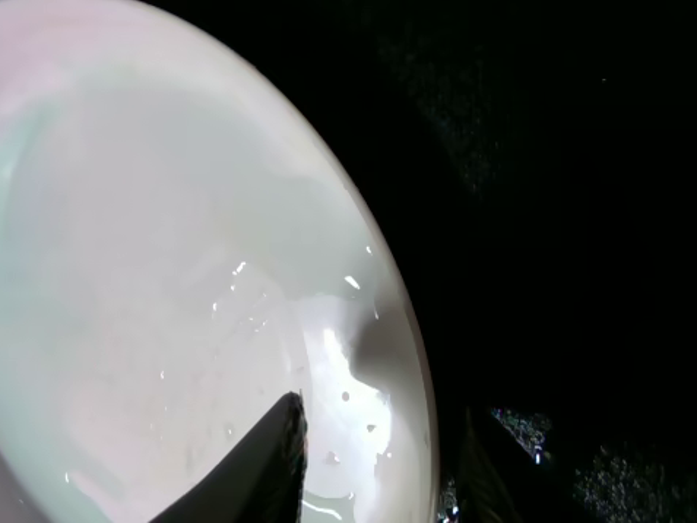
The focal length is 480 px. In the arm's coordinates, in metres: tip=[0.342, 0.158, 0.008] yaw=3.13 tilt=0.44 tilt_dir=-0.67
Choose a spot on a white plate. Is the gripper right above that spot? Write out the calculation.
White plate: at (127, 260)
Going straight down, the gripper lands at: (380, 415)
Error right in the picture ~ -0.072 m
Error up in the picture ~ 0.029 m
Picture right, in the arm's axes = (cos(yaw), sin(yaw)) = (cos(3.13), sin(3.13)) = (-1.000, 0.012)
Picture up, in the arm's axes = (-sin(yaw), cos(yaw)) = (-0.012, -1.000)
Move = error right * picture right + error up * picture up = -0.072 * (-1.000, 0.012) + 0.029 * (-0.012, -1.000) = (0.072, -0.030) m
New position = tip + move = (0.342, 0.158) + (0.072, -0.030) = (0.414, 0.128) m
Length of the move = sqrt(0.072**2 + (-0.030)**2) = 0.078 m
Lined up (within 0.02 m)? 0.078 >= 0.02, so no
